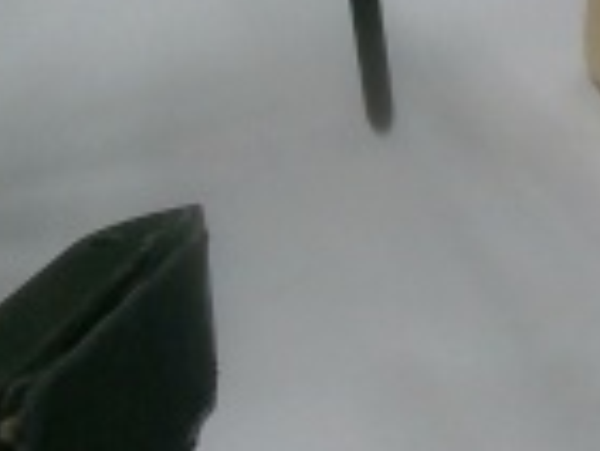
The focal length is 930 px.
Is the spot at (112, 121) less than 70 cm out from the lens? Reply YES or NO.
YES.
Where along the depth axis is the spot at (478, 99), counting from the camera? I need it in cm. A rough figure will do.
36 cm.
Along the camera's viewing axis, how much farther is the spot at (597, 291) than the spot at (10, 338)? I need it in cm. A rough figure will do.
20 cm.
